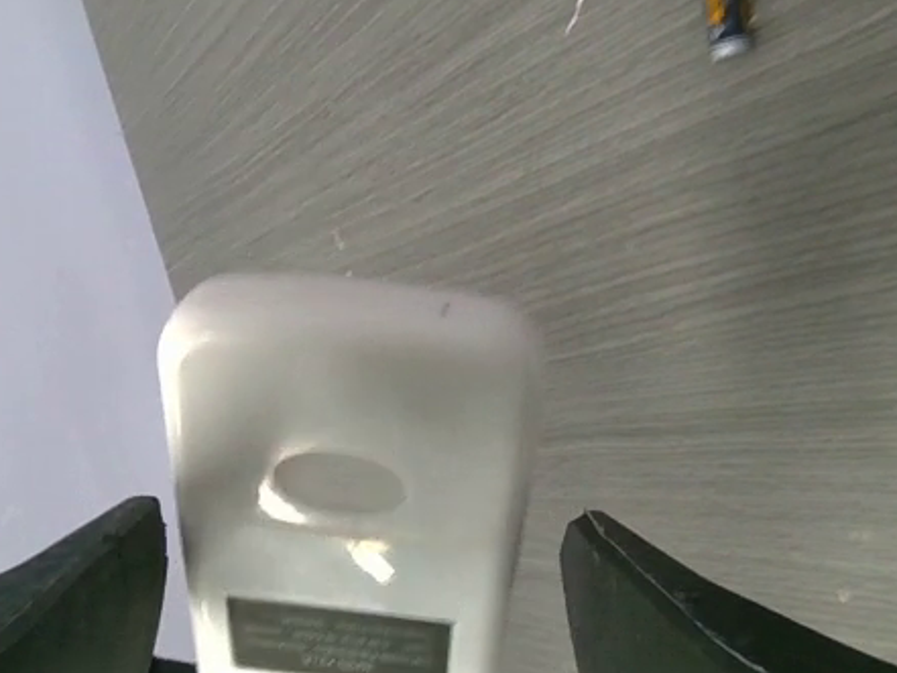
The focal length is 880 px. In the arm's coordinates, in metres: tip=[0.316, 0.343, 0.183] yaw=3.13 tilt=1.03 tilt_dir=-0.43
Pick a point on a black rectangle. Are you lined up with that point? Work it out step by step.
Black rectangle: pixel (314, 641)
Spot straight below the gripper: (363, 525)
Offset right in the image ~ 0.005 m (measured parallel to the ground, though from here the point appears left of the landing spot)
Offset up in the image ~ -0.016 m
Image right, in the arm's axes = (cos(yaw), sin(yaw)) = (cos(3.13), sin(3.13)) = (-1.000, 0.012)
Image up, in the arm's axes = (-sin(yaw), cos(yaw)) = (-0.012, -1.000)
Move = offset right * image right + offset up * image up = 0.005 * (-1.000, 0.012) + (-0.016) * (-0.012, -1.000) = (-0.005, 0.016) m
Goal = tip + move = (0.316, 0.343) + (-0.005, 0.016) = (0.311, 0.359) m
Distance to move = sqrt((-0.005)**2 + 0.016**2) = 0.017 m
Lined up (within 0.02 m)? 0.017 < 0.02, so yes
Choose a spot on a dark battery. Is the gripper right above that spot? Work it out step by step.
Dark battery: pixel (727, 35)
Spot straight below the gripper: (363, 525)
Offset right in the image ~ -0.060 m (measured parallel to the ground, though from here the point appears right of the landing spot)
Offset up in the image ~ 0.063 m
Image right, in the arm's axes = (cos(yaw), sin(yaw)) = (cos(3.13), sin(3.13)) = (-1.000, 0.012)
Image up, in the arm's axes = (-sin(yaw), cos(yaw)) = (-0.012, -1.000)
Move = offset right * image right + offset up * image up = -0.060 * (-1.000, 0.012) + 0.063 * (-0.012, -1.000) = (0.059, -0.064) m
Goal = tip + move = (0.316, 0.343) + (0.059, -0.064) = (0.375, 0.279) m
Distance to move = sqrt(0.059**2 + (-0.064)**2) = 0.087 m
Lined up (within 0.02 m)? 0.087 >= 0.02, so no
